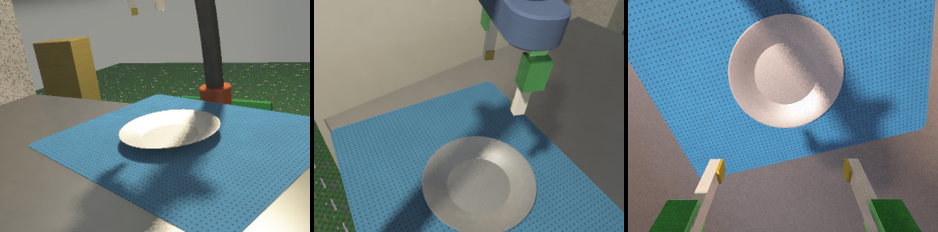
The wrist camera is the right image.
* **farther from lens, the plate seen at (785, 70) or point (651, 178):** Point (651, 178)
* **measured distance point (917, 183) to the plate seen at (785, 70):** 0.462 meters
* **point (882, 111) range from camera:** 0.420 meters
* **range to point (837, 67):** 0.357 meters
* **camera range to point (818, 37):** 0.336 meters
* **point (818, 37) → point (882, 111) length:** 0.212 meters
